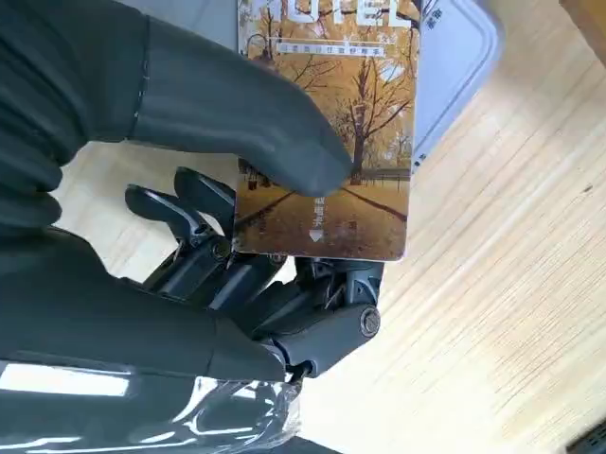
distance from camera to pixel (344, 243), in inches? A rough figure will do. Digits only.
5
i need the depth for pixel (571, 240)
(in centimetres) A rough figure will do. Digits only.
21
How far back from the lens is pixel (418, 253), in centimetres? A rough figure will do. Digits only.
21
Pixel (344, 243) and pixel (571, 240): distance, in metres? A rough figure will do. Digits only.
0.16
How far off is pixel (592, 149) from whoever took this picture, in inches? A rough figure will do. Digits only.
7
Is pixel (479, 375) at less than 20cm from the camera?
No.
